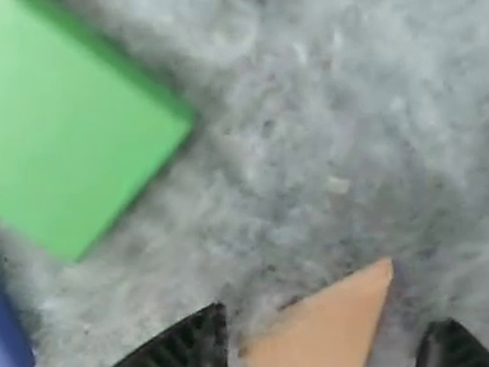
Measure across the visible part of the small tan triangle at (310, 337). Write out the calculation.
Physical size ≈ 2.0 cm
Endpoints: (272, 325), (365, 356)
Size in pixels = sqrt((365 - 272)^2 + (356 - 325)^2) = 98 px
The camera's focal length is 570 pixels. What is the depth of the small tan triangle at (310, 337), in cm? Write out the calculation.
Depth = focal length * physical size / size in pixels = 570 * 2.0 / 98 = 11.6 cm
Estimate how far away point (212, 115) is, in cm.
10.0
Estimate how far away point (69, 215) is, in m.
0.101
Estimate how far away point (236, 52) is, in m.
0.095
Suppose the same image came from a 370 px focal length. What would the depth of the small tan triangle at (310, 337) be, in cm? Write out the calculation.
Depth = focal length * physical size / size in pixels = 370 * 2.0 / 98 = 7.6 cm
